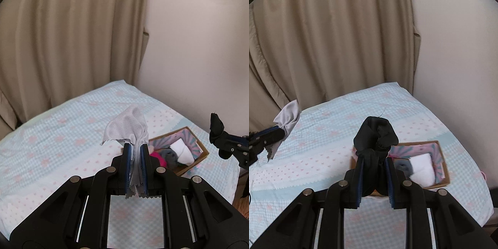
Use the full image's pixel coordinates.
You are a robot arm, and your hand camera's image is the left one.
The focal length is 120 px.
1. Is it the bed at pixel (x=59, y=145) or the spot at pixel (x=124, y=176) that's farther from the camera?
the bed at pixel (x=59, y=145)
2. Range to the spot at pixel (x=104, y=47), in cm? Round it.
65 centimeters
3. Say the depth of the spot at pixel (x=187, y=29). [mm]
441 millimeters
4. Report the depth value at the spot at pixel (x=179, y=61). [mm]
614 millimeters
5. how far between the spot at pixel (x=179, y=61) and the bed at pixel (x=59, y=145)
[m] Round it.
0.84 meters
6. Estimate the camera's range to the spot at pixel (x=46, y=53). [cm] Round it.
45 centimeters
